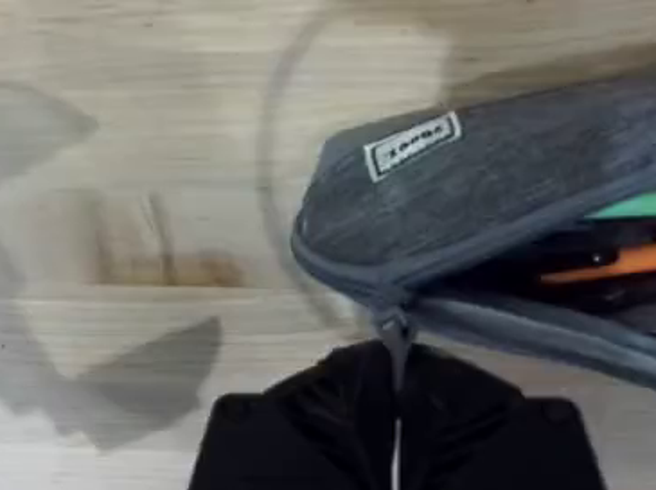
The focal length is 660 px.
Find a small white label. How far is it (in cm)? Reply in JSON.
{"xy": [392, 151], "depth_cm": 23.7}
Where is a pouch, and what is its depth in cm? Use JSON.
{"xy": [444, 187], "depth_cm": 21.4}
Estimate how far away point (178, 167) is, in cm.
29.9
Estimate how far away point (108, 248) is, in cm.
31.4
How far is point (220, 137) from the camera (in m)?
0.293
